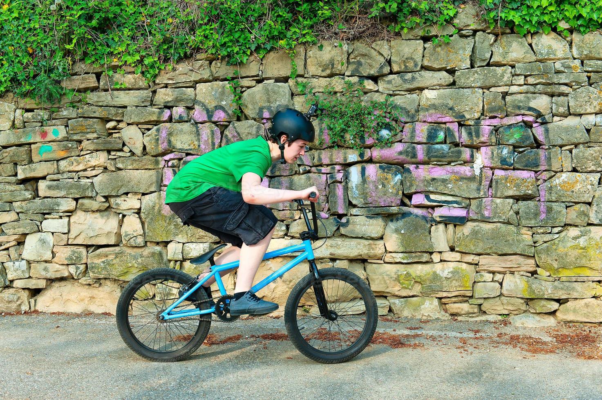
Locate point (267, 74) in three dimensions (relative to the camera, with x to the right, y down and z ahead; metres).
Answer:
(-0.32, -1.20, 4.68)

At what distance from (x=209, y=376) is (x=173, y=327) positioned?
95 cm

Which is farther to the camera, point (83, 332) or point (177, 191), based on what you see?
point (83, 332)

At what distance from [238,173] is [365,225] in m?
1.66

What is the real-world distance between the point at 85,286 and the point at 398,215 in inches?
125

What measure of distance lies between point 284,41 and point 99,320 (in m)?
3.14

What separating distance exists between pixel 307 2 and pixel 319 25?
0.25m

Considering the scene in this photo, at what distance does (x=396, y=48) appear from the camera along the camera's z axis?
455 centimetres

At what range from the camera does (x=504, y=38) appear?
4422 mm

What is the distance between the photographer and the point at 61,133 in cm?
488

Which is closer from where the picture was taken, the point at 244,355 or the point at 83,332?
the point at 244,355

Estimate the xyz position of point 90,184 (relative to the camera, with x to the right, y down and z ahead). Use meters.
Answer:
(-2.07, -0.15, 4.84)

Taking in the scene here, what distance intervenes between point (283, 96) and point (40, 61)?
245 cm

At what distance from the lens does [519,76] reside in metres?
4.39

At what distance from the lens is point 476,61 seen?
14.6 ft

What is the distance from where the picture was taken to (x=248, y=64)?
471 centimetres

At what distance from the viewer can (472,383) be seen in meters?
3.09

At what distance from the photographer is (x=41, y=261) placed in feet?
16.1

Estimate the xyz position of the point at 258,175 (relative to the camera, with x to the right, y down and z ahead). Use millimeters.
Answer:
(-277, -163, 3244)

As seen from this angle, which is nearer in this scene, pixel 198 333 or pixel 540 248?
pixel 198 333

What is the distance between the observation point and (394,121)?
15.0 feet
